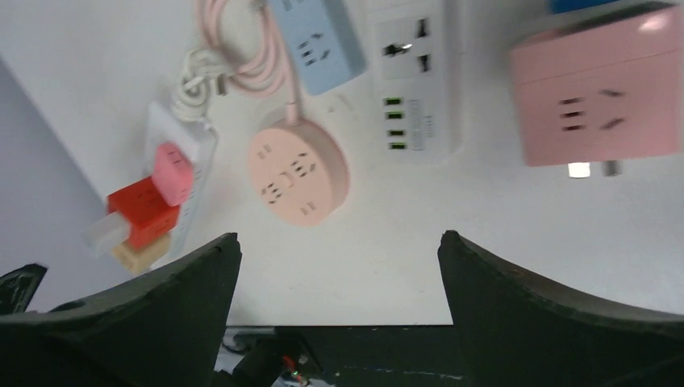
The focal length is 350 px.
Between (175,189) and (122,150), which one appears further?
(122,150)

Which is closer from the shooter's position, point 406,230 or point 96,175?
point 406,230

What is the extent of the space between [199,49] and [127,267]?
1.098 ft

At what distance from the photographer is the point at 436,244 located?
0.301 meters

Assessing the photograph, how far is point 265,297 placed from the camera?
50.2cm

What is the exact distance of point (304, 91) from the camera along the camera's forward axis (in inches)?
11.84

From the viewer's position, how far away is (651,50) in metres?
0.137

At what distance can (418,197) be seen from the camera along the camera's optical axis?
0.946 ft

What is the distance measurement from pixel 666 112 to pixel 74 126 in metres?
0.750

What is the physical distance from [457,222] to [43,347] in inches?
10.51

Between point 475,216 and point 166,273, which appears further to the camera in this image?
point 475,216

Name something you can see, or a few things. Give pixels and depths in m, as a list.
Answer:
- pink cube socket [597, 97]: 0.150 m

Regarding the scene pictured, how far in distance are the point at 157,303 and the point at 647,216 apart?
261 mm

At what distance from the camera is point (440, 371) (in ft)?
1.225

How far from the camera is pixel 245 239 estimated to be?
459 millimetres

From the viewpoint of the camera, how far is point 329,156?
29.7cm

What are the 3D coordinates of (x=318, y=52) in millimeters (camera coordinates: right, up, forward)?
(-17, 102, 245)

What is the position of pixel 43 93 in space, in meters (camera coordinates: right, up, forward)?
(-0.519, 0.180, 0.599)
